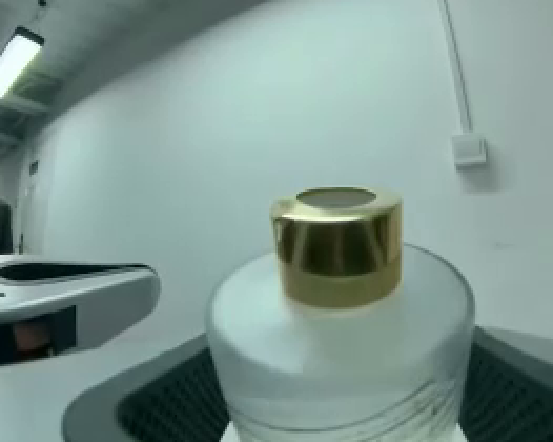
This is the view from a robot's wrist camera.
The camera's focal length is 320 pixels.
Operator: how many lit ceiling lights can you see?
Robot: just one
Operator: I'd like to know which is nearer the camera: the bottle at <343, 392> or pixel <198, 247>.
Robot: the bottle at <343, 392>
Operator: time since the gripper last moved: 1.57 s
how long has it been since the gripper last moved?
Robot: 1.57 s
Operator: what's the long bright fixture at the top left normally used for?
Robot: lighting the room
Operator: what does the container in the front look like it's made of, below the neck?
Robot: frosted glass or plastic
